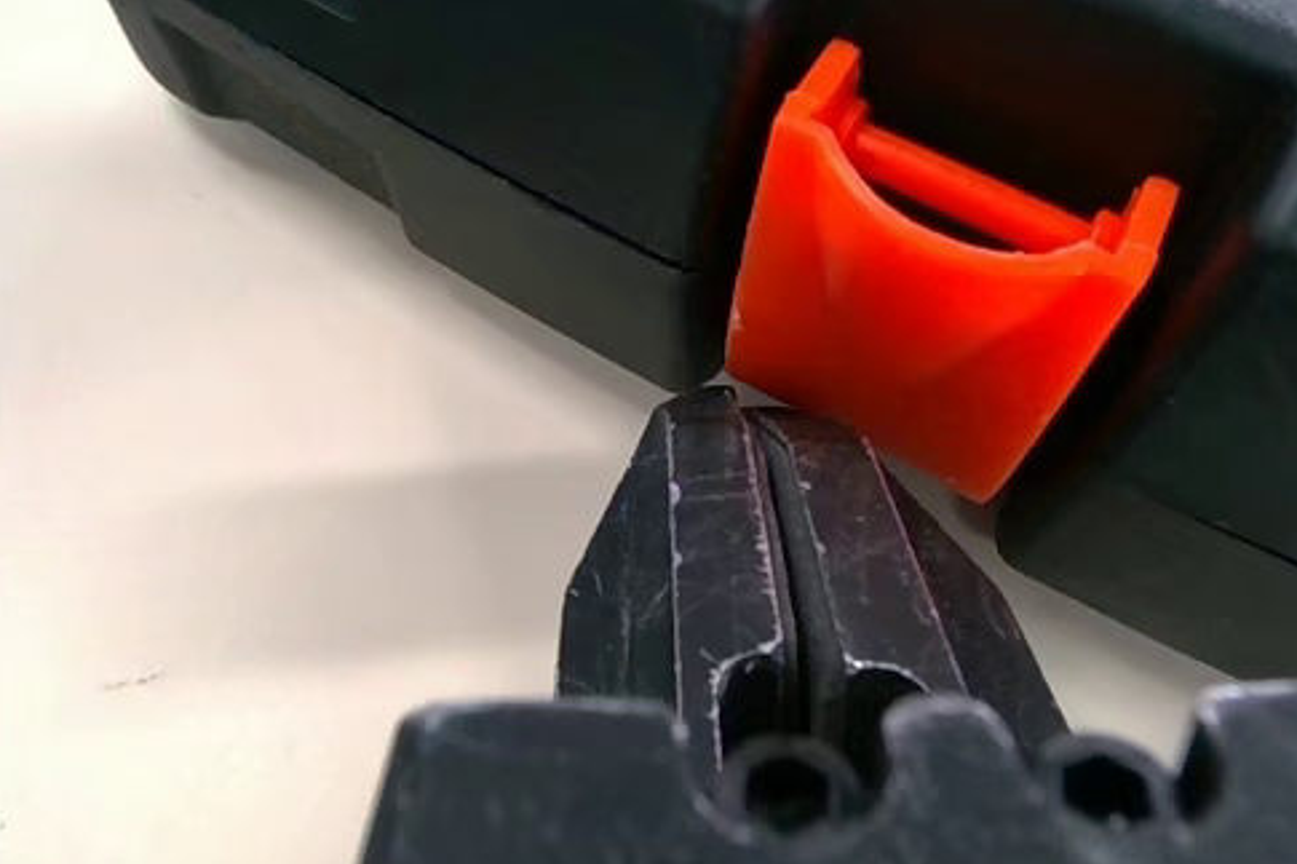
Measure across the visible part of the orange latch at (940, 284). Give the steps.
Actual size: about 2.6 cm
Edges: (756, 204), (1097, 352)
Size in the image = sqrt((1097 - 756)^2 + (352 - 204)^2) = 372 px
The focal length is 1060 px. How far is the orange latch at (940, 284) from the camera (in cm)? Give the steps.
Depth = focal length * actual size / size in the image = 1060 * 2.6 / 372 = 7.4 cm
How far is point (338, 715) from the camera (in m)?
0.099
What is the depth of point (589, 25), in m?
0.077
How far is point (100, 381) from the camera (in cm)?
11.6
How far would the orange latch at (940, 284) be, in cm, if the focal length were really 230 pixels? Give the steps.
Depth = focal length * actual size / size in the image = 230 * 2.6 / 372 = 1.6 cm
